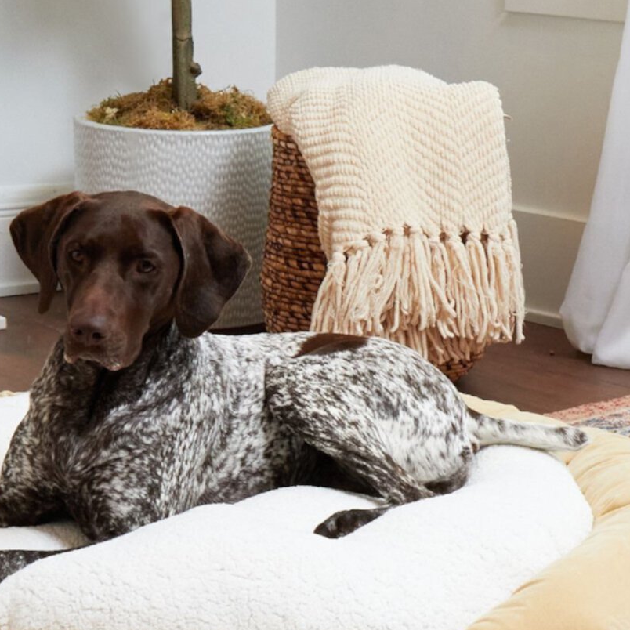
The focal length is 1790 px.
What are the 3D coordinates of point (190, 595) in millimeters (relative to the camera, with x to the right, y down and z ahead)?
(-149, 336, 2136)

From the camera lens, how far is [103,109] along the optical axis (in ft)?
14.4

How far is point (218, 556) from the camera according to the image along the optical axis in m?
2.20

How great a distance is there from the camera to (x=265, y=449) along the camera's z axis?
2631 mm

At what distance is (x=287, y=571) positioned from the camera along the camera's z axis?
2.16 m

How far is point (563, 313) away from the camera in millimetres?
4236

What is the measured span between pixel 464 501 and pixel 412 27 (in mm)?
2585

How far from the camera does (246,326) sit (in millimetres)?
4390

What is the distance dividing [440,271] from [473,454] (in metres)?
0.95

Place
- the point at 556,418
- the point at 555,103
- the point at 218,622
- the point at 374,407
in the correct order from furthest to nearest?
the point at 555,103
the point at 556,418
the point at 374,407
the point at 218,622

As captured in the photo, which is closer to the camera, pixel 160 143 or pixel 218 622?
pixel 218 622

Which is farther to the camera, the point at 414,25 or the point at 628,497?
the point at 414,25

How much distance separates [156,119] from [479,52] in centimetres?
92

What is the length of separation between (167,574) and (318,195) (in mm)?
1704

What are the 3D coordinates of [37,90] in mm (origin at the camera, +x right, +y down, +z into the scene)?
(-740, -598, 4773)

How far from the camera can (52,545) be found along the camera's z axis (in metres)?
2.43

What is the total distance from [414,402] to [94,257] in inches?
23.2

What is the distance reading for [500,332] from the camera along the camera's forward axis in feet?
12.5

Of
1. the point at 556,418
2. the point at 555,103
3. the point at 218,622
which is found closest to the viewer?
the point at 218,622

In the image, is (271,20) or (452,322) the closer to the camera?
(452,322)

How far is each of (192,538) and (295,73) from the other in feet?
7.08

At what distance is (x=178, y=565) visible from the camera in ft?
7.15

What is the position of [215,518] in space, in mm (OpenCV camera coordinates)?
(-129, 265, 2327)
